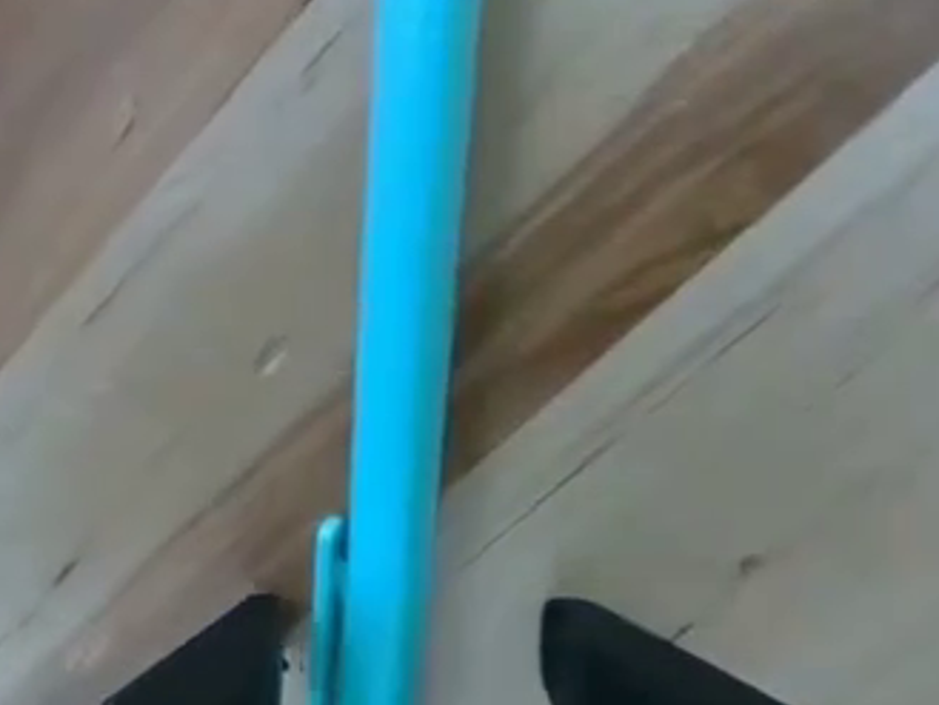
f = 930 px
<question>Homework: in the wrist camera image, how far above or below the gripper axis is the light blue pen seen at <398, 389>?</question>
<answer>Up 3.5 cm.</answer>
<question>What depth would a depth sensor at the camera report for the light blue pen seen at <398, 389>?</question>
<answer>Roughly 8.1 cm.</answer>
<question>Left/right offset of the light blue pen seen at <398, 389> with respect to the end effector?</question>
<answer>Left 0.6 cm.</answer>
